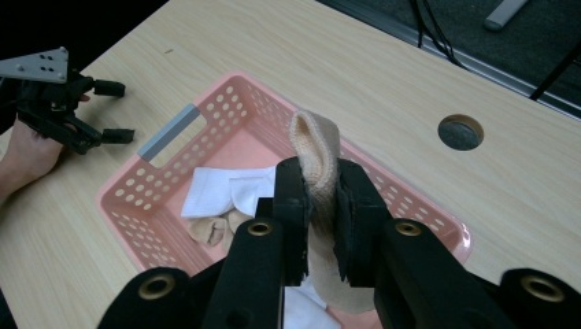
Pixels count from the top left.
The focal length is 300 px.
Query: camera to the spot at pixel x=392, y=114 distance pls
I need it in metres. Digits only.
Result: 0.38
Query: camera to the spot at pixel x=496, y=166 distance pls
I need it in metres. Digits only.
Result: 0.33
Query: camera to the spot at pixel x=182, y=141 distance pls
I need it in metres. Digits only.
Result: 0.42
